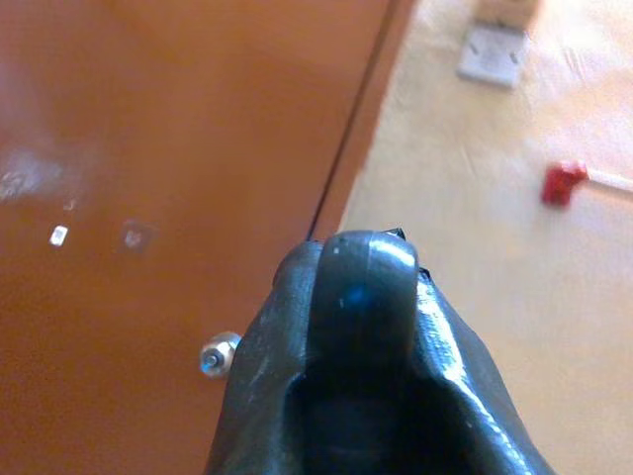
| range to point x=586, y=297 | 23.0 in |
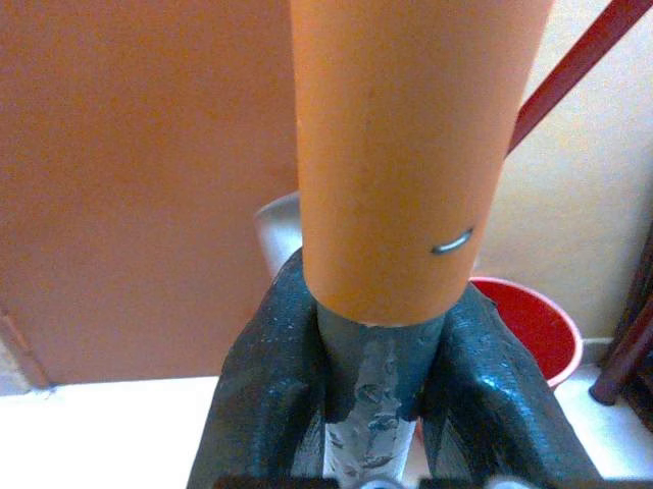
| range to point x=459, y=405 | 2.4 in |
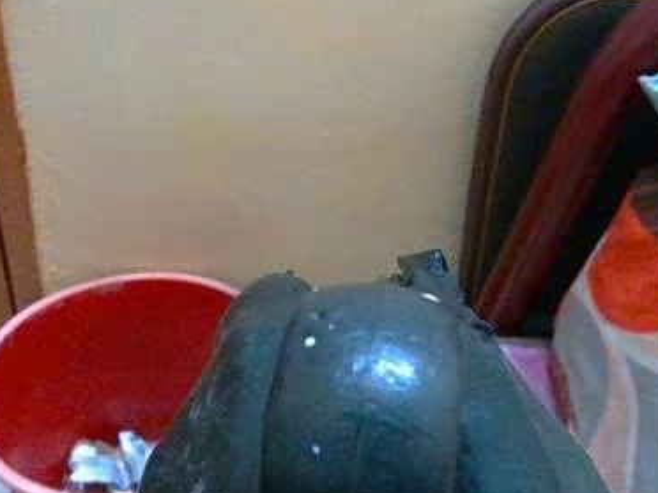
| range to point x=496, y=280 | 27.2 in |
